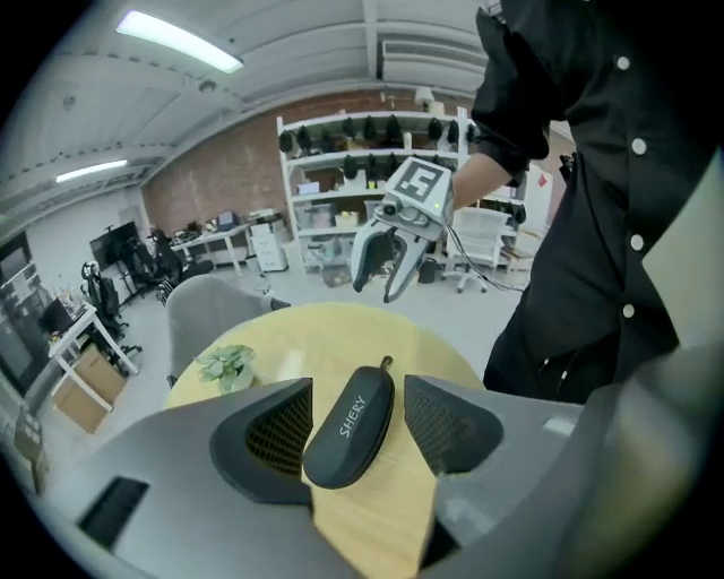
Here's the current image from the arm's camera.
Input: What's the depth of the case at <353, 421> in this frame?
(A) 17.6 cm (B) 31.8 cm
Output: A
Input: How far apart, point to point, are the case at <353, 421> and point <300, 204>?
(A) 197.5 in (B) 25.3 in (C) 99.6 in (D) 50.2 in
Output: C
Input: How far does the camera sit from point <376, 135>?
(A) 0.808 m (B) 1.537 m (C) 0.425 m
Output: B
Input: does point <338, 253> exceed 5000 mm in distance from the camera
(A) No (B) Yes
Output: A
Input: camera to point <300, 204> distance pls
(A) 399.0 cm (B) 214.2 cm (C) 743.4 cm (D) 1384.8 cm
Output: B
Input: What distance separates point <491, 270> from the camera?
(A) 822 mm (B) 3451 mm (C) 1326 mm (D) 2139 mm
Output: D
